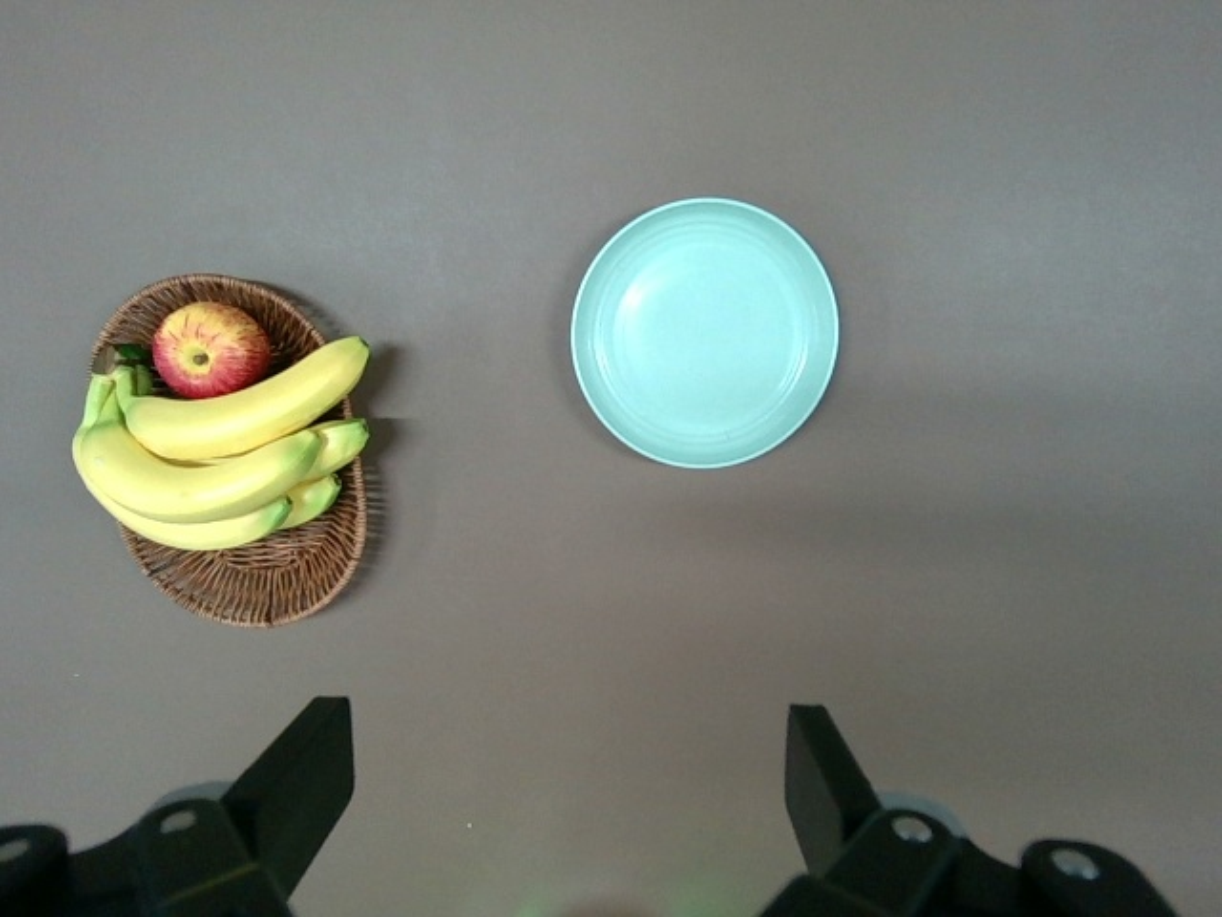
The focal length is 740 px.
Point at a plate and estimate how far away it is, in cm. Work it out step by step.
Location: (707, 325)
Endpoints: (704, 199), (704, 467)
Size in pixels = 467 - 199 = 268 px
True size ~ 19.8 cm
Depth = focal length * true size / size in pixels = 740 * 19.8 / 268 = 54.7 cm
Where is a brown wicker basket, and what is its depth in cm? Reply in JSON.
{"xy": [273, 581], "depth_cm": 61.0}
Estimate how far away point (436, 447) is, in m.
0.598
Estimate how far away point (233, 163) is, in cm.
55.3
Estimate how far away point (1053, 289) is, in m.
0.560
